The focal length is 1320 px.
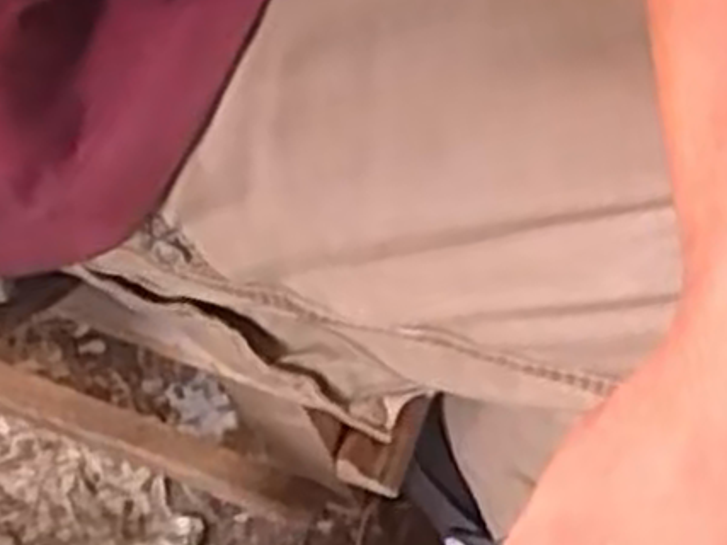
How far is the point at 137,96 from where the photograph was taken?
335mm

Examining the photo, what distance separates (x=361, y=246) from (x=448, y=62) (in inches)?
2.05

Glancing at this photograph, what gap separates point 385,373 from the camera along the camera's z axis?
399mm

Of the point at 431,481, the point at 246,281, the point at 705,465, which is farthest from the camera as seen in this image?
the point at 431,481

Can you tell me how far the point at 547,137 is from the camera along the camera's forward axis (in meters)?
0.305

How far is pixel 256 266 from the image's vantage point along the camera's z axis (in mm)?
357

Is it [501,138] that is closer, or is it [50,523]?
[501,138]

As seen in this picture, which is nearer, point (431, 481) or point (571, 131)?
point (571, 131)

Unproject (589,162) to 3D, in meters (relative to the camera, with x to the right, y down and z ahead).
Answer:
(0.052, -0.025, 0.301)

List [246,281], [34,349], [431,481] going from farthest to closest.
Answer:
1. [34,349]
2. [431,481]
3. [246,281]

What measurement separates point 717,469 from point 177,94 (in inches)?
6.55

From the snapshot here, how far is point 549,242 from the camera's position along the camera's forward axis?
309 millimetres

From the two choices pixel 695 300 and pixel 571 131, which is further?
pixel 571 131

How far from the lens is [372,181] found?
0.321 meters

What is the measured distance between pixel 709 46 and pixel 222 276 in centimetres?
16.5

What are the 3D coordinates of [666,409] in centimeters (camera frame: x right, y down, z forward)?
(5.7, 2.6, 24.5)

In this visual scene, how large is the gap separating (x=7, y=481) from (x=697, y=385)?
0.525 meters

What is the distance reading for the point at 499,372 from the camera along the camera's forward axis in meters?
0.366

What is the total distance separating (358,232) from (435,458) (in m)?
0.302

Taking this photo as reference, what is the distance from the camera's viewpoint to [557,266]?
311 millimetres

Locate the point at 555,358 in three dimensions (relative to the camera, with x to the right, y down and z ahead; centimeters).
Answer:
(5.0, 2.2, 34.3)

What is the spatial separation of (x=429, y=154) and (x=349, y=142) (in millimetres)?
20

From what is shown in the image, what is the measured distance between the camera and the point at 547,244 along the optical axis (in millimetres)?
310
